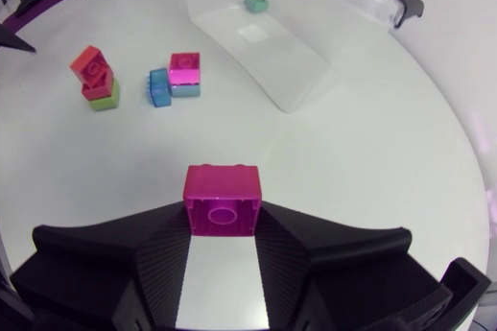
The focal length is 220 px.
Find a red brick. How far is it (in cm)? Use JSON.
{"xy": [222, 199], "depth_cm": 8.9}
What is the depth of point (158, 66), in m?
0.27
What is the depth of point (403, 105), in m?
0.29
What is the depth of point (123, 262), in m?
0.04
